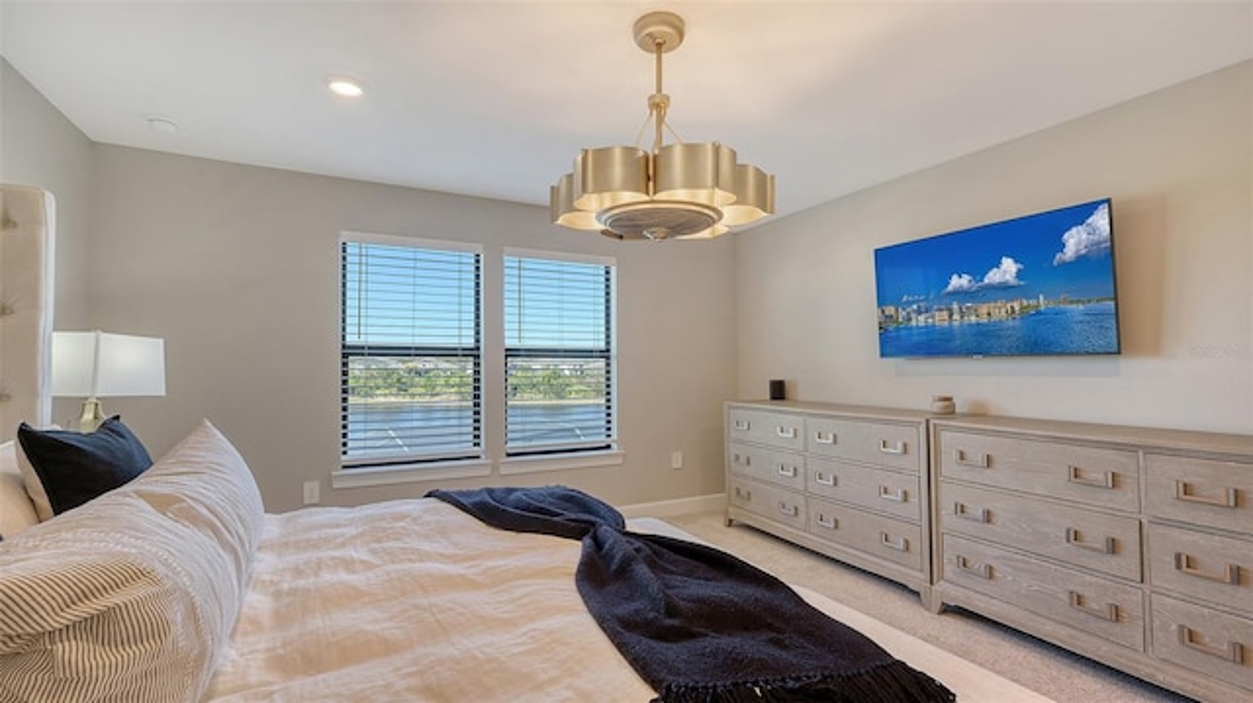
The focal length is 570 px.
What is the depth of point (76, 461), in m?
1.415
